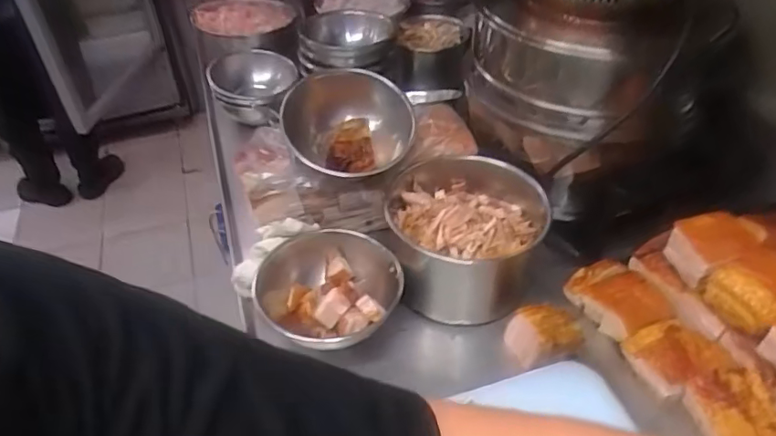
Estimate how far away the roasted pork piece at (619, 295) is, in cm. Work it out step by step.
Opposite edges: (563, 286), (675, 317)
Actual span ≈ 14.1 cm
Span in the image = √((675 − 563)² + (317 − 286)²) = 116 px
Focal length ≈ 560 px
Distance from the camera = focal length × actual span / span in the image = 560 × 14.1 / 116 = 68.1 cm
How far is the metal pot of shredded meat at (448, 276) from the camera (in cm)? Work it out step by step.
Opposite edges: (376, 234), (546, 234)
Actual span ≈ 21.8 cm
Span in the image = 546 − 376 = 170 px
Distance from the camera = focal length × actual span / span in the image = 560 × 21.8 / 170 = 71.8 cm
